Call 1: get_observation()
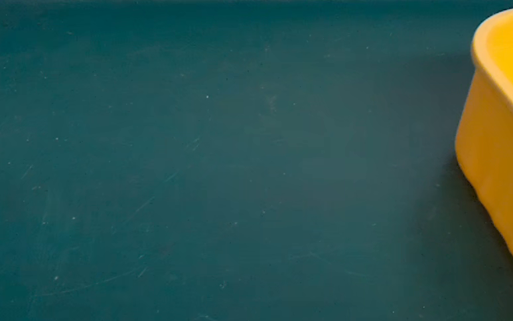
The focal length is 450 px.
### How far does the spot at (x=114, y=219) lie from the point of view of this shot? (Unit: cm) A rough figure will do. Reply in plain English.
The spot at (x=114, y=219) is at a depth of 23 centimetres.

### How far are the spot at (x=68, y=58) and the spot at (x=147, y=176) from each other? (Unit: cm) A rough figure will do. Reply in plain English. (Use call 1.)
The Euclidean distance from the spot at (x=68, y=58) to the spot at (x=147, y=176) measures 13 centimetres.

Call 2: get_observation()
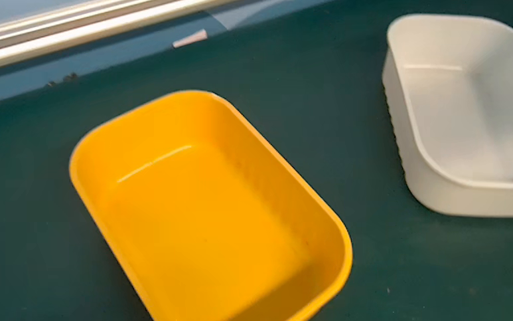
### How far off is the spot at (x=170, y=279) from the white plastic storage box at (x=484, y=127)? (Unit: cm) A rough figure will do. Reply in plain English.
The distance separating the white plastic storage box at (x=484, y=127) and the spot at (x=170, y=279) is roughly 38 centimetres.

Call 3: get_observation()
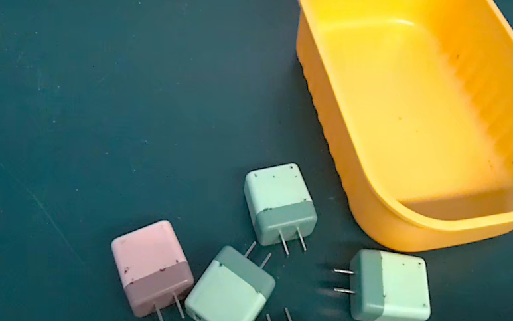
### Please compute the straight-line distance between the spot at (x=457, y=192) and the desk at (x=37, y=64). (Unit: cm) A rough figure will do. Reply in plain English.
Straight-line distance, the spot at (x=457, y=192) to the desk at (x=37, y=64): 34 centimetres.

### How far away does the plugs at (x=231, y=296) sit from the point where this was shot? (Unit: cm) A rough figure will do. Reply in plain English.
Relative to the camera, the plugs at (x=231, y=296) sit at a depth of 26 centimetres.

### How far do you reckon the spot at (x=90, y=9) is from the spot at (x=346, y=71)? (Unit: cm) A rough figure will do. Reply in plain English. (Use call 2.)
Taking depth into account, the spot at (x=90, y=9) and the spot at (x=346, y=71) are 30 centimetres apart.

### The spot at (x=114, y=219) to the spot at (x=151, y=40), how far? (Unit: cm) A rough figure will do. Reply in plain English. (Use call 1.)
Measured in 3D, the distance from the spot at (x=114, y=219) to the spot at (x=151, y=40) is 16 centimetres.

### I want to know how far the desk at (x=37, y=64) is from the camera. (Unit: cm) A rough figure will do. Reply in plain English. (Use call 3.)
The scene depth at the desk at (x=37, y=64) is 36 centimetres.

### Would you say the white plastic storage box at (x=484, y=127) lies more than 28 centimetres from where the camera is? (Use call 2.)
yes

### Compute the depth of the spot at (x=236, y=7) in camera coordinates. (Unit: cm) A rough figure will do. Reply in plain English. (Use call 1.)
Seen from the camera, the spot at (x=236, y=7) lies at a depth of 38 centimetres.

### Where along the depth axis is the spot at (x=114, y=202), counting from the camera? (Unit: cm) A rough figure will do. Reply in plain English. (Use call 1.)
The scene depth at the spot at (x=114, y=202) is 24 centimetres.

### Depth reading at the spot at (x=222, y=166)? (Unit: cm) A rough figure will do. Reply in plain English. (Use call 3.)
The distance between the lens and the spot at (x=222, y=166) is 33 centimetres.

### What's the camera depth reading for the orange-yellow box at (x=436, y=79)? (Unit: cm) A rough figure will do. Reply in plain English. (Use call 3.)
The scene depth at the orange-yellow box at (x=436, y=79) is 39 centimetres.

